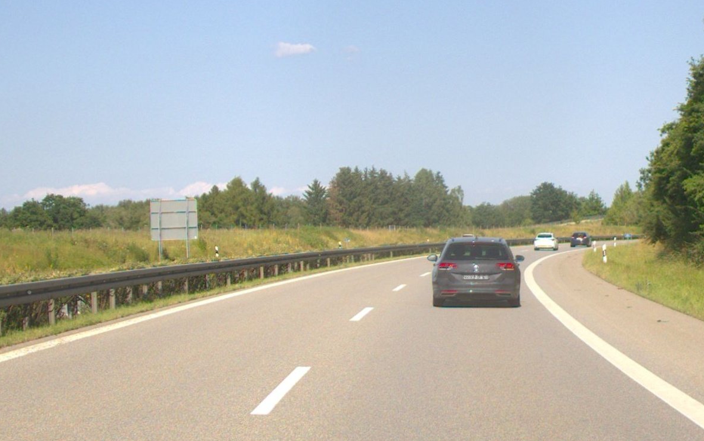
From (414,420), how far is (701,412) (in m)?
2.62

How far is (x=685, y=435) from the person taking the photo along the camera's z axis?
1522cm

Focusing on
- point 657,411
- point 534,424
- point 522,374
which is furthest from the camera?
point 522,374

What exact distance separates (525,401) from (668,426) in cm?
264

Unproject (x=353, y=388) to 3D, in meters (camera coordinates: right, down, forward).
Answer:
(0.01, 1.58, 19.39)

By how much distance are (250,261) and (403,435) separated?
136ft

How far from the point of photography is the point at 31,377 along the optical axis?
20.5 metres

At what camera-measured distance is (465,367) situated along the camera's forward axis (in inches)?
891

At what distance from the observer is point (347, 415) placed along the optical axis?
1678cm

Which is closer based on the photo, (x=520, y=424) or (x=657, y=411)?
(x=520, y=424)

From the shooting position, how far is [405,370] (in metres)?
22.0

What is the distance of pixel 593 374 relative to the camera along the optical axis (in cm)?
2159

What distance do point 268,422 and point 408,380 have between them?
4.49 m

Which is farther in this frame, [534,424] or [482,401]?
[482,401]

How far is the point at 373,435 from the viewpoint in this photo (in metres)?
15.1

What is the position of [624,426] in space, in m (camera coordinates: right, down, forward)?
(2.11, 1.59, 15.79)

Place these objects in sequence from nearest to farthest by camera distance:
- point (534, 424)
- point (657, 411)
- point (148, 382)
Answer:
1. point (534, 424)
2. point (657, 411)
3. point (148, 382)

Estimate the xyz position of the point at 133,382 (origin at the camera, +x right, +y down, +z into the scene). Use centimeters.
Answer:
(-211, 156, 1984)

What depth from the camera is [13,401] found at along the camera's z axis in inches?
701

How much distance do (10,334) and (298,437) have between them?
46.9 ft

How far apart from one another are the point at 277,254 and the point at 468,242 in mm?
23150

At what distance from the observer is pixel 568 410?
17465mm
